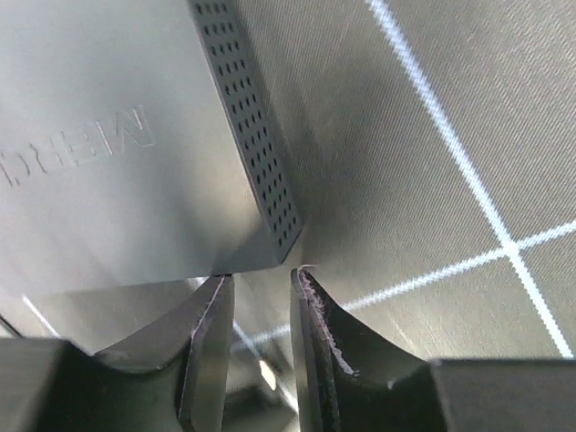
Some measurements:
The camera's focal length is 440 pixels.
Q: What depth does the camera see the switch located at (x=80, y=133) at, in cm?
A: roughly 12.1 centimeters
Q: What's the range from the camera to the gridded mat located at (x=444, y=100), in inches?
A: roughly 4.6 inches
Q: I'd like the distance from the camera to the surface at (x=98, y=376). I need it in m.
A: roughly 0.039 meters
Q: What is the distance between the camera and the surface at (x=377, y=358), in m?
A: roughly 0.079 meters
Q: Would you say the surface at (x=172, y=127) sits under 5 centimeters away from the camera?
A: no
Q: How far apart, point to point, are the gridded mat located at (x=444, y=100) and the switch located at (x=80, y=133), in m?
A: roughly 0.101 meters
